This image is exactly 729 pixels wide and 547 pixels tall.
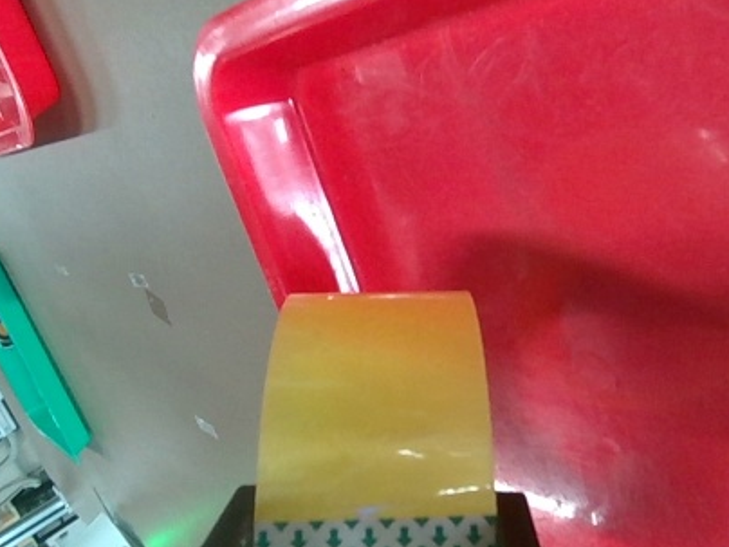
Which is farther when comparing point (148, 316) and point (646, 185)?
point (148, 316)

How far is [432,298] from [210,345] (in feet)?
1.080

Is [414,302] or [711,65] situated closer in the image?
[711,65]

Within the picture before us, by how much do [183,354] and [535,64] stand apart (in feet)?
1.355

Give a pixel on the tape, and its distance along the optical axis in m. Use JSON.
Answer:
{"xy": [374, 452], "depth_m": 0.146}

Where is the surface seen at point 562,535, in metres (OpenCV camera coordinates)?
(0.077, 0.102, 0.264)

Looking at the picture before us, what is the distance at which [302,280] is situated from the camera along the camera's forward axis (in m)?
0.287

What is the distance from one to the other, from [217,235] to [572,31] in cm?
25.9

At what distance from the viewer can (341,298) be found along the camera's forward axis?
7.09 inches

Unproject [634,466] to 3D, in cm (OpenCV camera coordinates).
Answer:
(8.8, 6.3, 21.9)

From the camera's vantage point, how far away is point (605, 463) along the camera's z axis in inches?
9.01

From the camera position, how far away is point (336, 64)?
9.55 inches

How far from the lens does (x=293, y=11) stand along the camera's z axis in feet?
0.679

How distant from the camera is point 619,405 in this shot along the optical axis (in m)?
0.212

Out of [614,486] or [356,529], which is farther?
[614,486]

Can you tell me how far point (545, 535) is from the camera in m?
0.273

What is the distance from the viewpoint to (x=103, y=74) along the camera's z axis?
408mm

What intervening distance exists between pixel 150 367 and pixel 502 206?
473 millimetres
